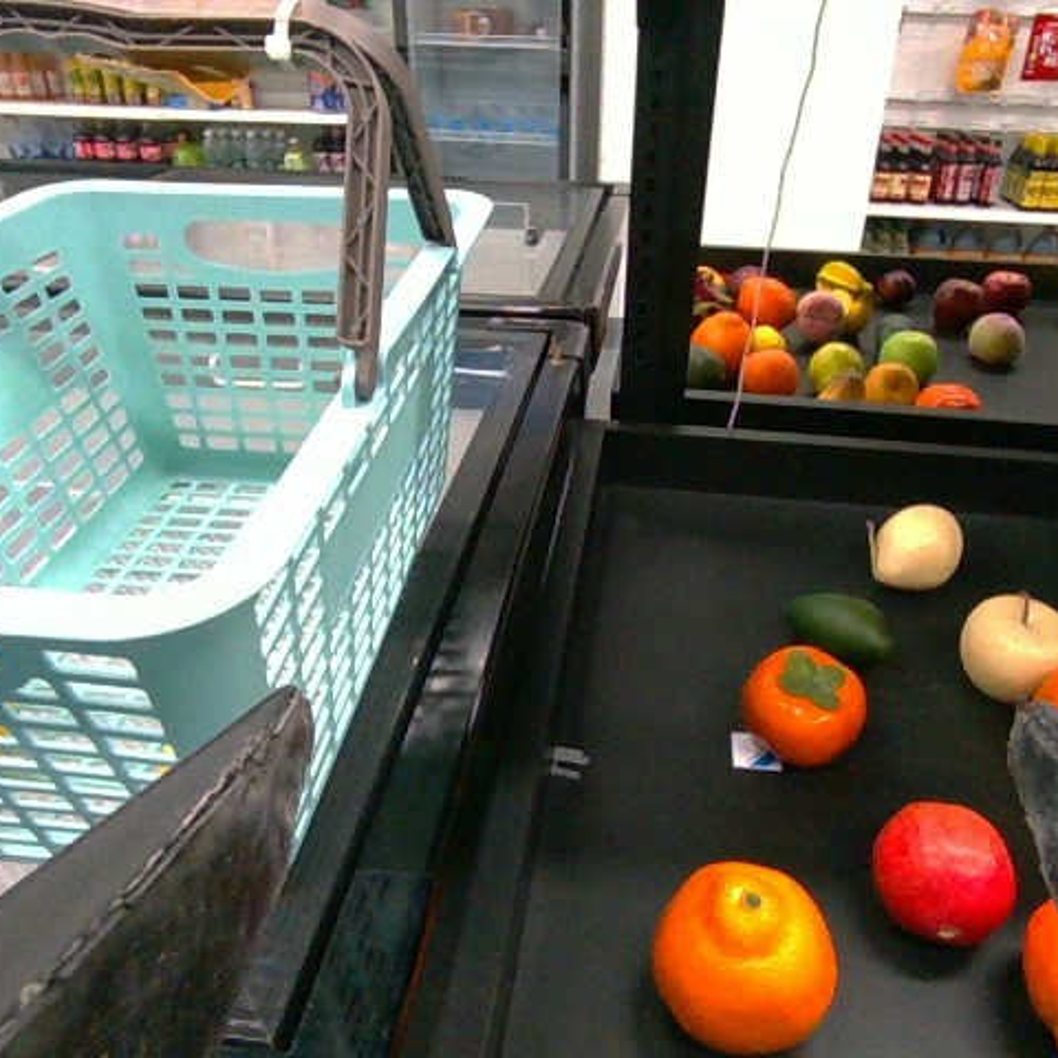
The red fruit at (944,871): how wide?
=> 7.8 cm
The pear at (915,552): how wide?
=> 7.9 cm
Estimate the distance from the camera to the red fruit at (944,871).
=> 49.8 cm
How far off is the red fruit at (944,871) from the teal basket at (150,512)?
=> 53.7 cm
